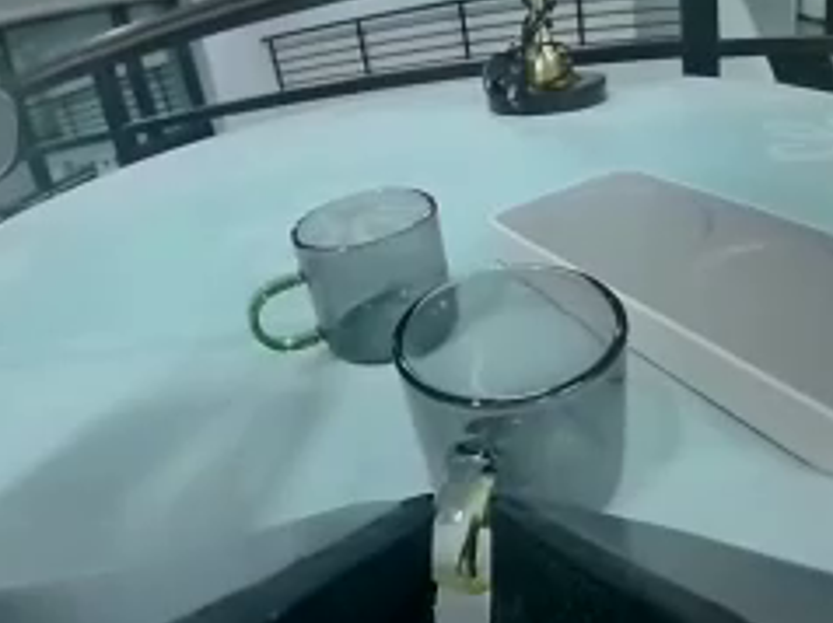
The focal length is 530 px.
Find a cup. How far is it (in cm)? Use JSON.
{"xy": [372, 250], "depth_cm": 17.3}
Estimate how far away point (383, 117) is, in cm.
59.7
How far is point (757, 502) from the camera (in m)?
0.113
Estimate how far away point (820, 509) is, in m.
0.107
